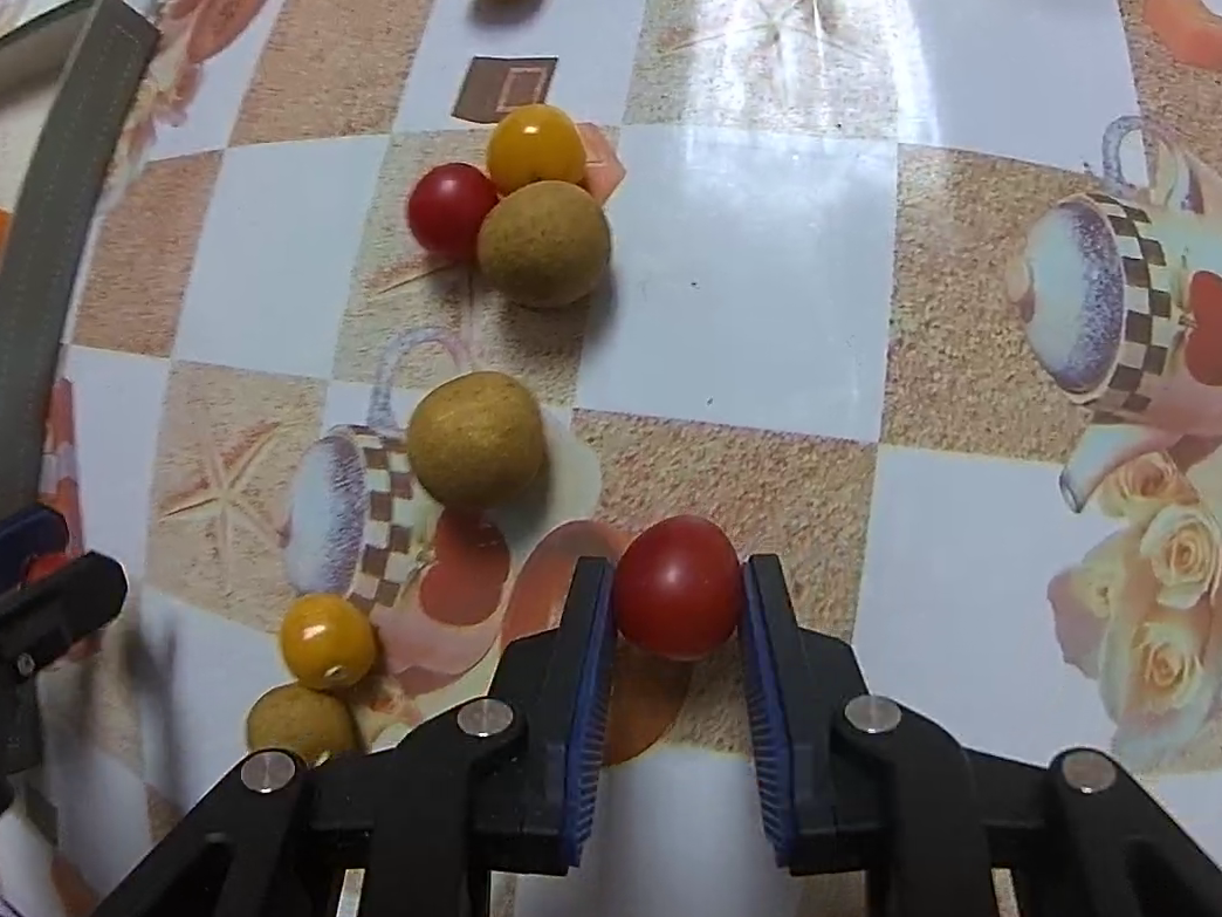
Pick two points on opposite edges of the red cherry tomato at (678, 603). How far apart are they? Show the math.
True span ≈ 2.3 cm
Opposite edges: (678, 517), (678, 658)
Span in pixels = 658 - 517 = 141 px
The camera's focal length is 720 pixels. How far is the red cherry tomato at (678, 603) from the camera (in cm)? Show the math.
Depth = focal length × true span / span in pixels = 720 × 2.3 / 141 = 11.7 cm
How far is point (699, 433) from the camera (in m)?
0.14
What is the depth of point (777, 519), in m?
0.14
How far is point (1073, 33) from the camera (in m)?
0.14
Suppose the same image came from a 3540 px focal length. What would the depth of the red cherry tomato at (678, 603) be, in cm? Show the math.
Depth = focal length × true span / span in pixels = 3540 × 2.3 / 141 = 57.7 cm
